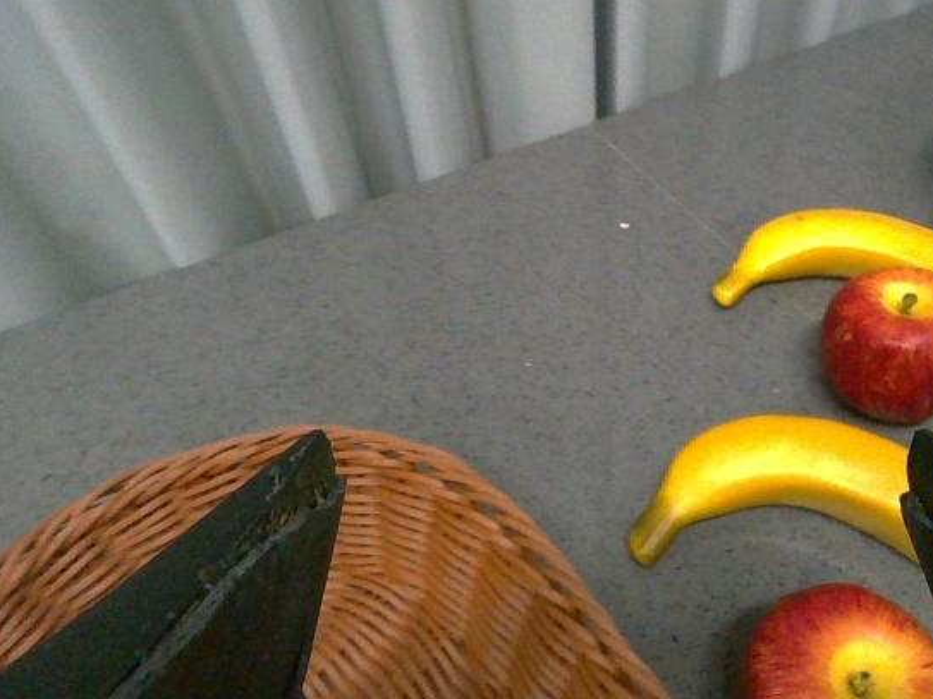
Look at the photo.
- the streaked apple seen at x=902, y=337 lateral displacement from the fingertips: Right: 15.1 centimetres
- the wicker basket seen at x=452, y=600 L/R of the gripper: Left
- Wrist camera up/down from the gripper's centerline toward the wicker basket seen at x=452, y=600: Down
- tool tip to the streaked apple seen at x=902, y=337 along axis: 17.8 centimetres
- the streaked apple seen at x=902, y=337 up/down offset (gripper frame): Down: 9.9 centimetres
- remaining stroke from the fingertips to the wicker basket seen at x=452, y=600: 9.5 centimetres
